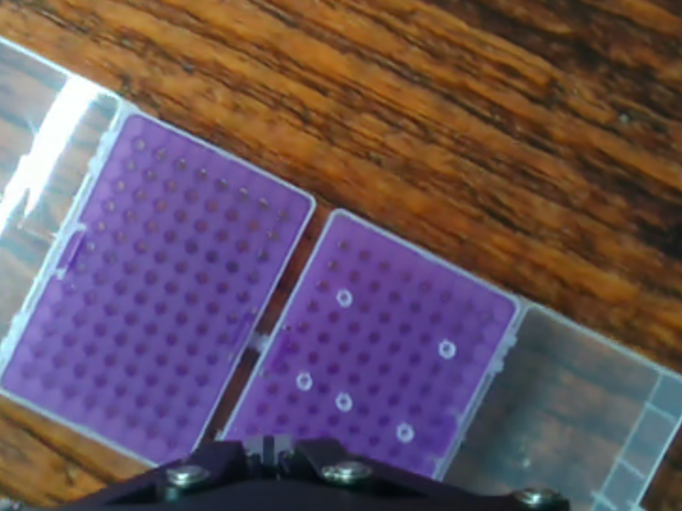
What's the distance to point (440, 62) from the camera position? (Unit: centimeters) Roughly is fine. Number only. 37
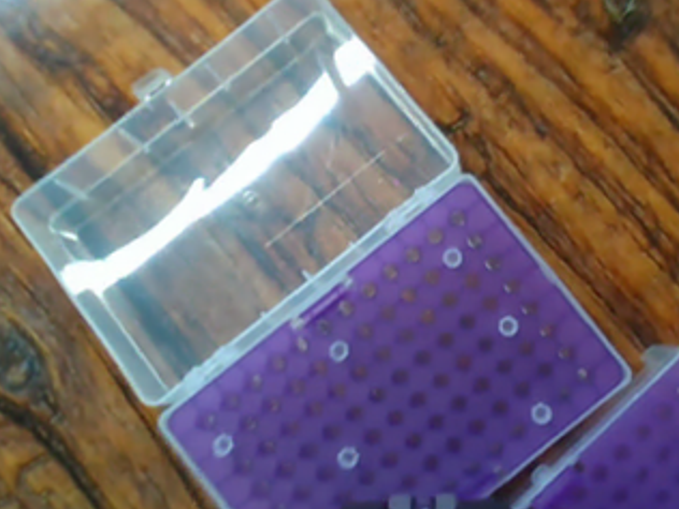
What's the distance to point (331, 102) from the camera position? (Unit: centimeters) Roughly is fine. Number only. 35
